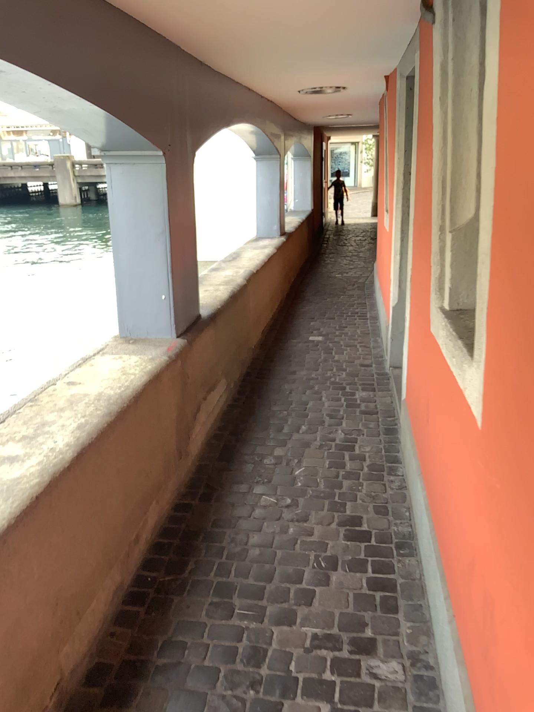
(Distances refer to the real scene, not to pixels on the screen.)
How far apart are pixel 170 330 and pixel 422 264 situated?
125cm

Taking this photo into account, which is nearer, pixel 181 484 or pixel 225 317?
pixel 181 484

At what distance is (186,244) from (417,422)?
146 centimetres

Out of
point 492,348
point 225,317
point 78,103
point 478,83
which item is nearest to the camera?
point 492,348

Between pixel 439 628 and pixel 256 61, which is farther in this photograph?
pixel 256 61

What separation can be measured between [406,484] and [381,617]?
80 centimetres

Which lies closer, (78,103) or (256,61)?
(78,103)

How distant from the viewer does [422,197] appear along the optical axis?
2.70 meters

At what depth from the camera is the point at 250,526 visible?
250 cm

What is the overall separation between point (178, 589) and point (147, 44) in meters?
2.11

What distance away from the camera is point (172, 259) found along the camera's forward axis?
9.59 ft

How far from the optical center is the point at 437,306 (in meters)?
2.01

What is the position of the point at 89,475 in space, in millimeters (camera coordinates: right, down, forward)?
(-561, 404, 1885)

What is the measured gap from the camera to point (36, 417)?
200 centimetres

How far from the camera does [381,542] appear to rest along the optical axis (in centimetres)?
236

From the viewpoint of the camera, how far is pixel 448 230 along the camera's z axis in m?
1.92

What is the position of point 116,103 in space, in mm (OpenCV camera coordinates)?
(-534, -880, 2131)

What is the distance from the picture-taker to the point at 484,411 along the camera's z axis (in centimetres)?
119

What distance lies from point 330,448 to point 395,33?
2028mm

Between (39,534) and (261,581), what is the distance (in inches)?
35.6

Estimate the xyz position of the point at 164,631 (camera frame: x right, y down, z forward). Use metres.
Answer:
(-0.34, 0.93, 1.96)

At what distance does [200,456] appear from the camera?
3.10 meters

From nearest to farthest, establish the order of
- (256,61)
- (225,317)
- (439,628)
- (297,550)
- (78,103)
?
(439,628) < (78,103) < (297,550) < (256,61) < (225,317)
